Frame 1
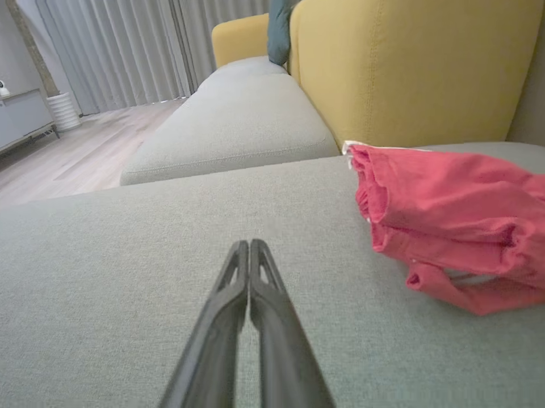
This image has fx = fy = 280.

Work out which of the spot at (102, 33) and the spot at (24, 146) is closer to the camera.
the spot at (24, 146)
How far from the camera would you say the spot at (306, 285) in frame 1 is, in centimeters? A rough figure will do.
about 24 cm
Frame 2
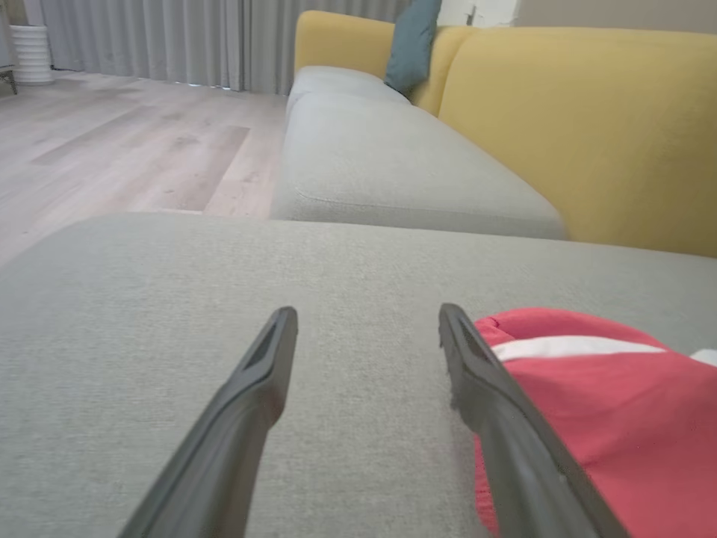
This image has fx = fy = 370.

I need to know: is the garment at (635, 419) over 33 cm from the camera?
no
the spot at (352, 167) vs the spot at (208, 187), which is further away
the spot at (208, 187)
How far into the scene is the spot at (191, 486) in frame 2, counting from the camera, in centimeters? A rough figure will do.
about 5 cm
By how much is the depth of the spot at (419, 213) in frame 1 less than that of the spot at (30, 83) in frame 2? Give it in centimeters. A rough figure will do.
233 cm
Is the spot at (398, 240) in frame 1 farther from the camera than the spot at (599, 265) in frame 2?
no
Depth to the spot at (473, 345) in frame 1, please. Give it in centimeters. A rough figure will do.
about 19 cm
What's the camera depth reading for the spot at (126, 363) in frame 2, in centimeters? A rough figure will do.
about 23 cm
